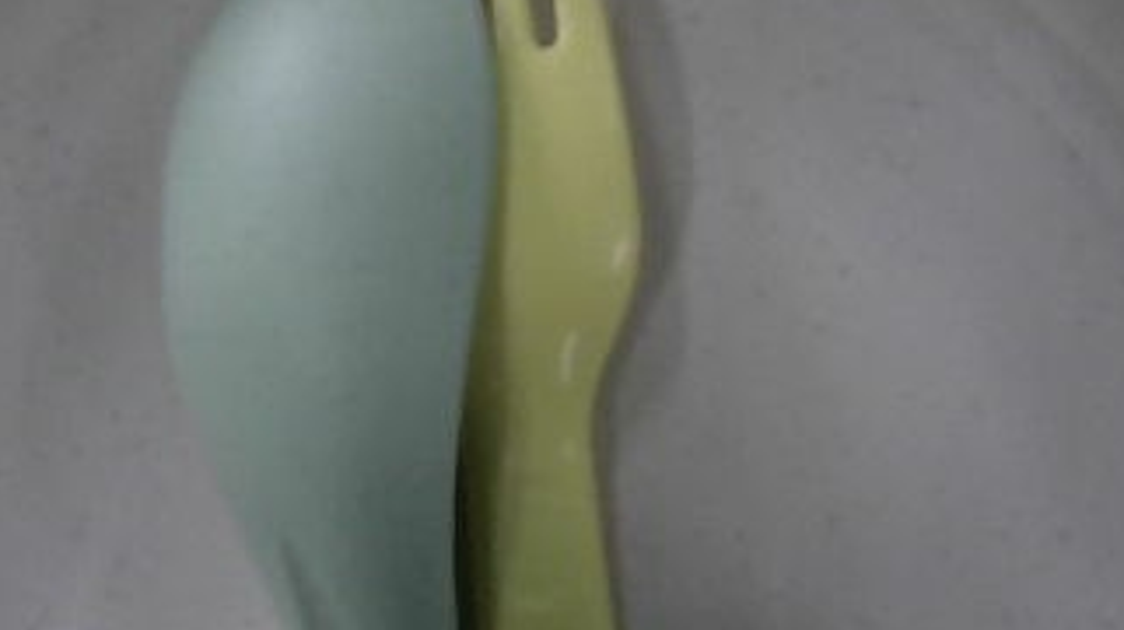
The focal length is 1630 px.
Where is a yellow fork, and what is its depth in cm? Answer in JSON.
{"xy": [565, 225], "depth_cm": 16.0}
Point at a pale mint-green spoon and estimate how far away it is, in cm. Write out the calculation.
Position in the image: (334, 120)
Endpoints: (183, 395), (460, 395)
Apparent size = 460 - 183 = 277 px
Actual size ≈ 2.6 cm
Distance from the camera = focal length * actual size / apparent size = 1630 * 2.6 / 277 = 15.3 cm
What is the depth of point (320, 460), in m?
0.15
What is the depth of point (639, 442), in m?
0.17
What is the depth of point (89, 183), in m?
0.17
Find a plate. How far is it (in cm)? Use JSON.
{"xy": [1073, 414], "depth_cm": 16.5}
